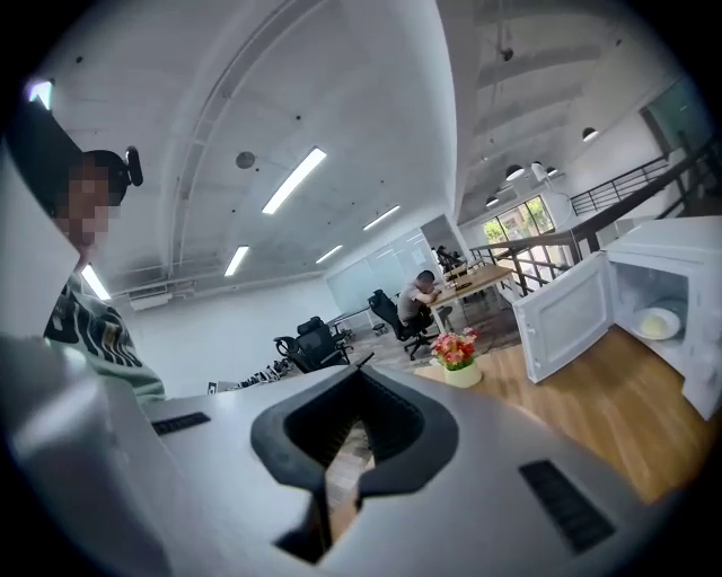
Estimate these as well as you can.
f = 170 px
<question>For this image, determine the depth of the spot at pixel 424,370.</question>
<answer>About 0.70m</answer>
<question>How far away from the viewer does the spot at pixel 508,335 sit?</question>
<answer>About 1.57m</answer>
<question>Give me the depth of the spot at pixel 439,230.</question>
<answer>About 4.90m</answer>
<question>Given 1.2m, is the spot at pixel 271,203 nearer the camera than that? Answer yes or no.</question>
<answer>No</answer>
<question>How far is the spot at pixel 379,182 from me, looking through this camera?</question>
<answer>About 4.06m</answer>
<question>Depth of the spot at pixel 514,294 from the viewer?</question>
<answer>About 1.41m</answer>
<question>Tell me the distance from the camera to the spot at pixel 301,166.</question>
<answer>About 1.68m</answer>
